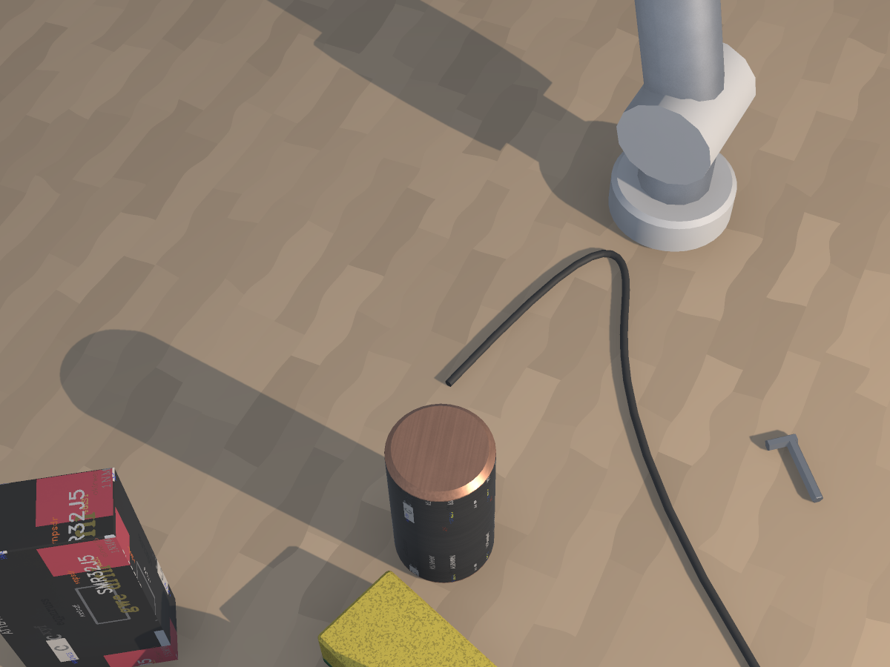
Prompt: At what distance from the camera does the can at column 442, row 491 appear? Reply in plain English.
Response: It's 75.8 centimeters away.

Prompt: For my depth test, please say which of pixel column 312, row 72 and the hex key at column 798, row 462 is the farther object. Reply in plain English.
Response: Pixel column 312, row 72, it's more distant.

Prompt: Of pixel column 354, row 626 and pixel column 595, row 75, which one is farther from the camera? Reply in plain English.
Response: Pixel column 595, row 75, it's more distant.

